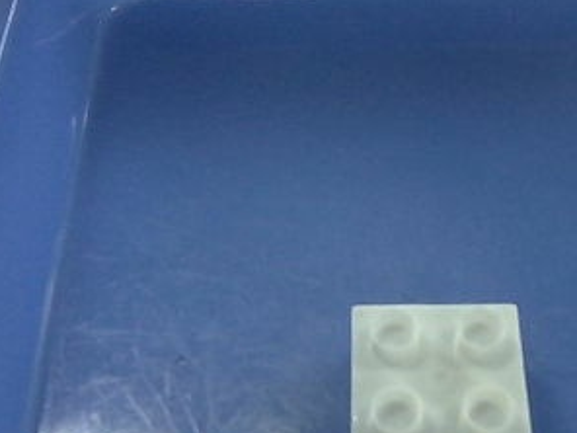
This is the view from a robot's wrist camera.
Q: The point at (203,311) — depth (meters)?
A: 0.199 m.
Q: The point at (437,51) — depth (meters)?
A: 0.242 m.
Q: The point at (207,137) — depth (meters)?
A: 0.229 m.
Q: The point at (492,63) — depth (meters)?
A: 0.238 m.
Q: The point at (110,22) — depth (meters)?
A: 0.256 m.
Q: The point at (367,387) — depth (meters)?
A: 0.163 m.
Q: Along the viewing direction, how far away is the point at (205,172) (meters)?
A: 0.222 m.
Q: The point at (110,22) and the point at (367,387): distance (meters)?
A: 0.139 m.
